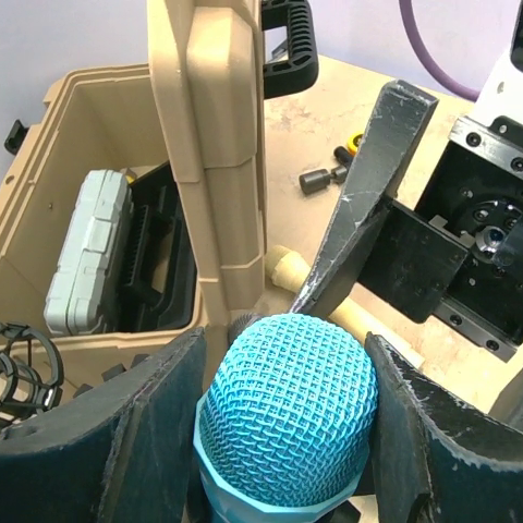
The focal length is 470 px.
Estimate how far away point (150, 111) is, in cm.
67.9
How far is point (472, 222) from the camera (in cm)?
20.7
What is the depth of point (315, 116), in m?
0.835
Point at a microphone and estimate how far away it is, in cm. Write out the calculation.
Position in the image: (289, 400)
Opposite edges: (196, 418), (373, 418)
Apparent size = 373 - 196 = 177 px
Actual size: about 4.3 cm
Depth = focal length * actual size / apparent size = 470 * 4.3 / 177 = 11.4 cm
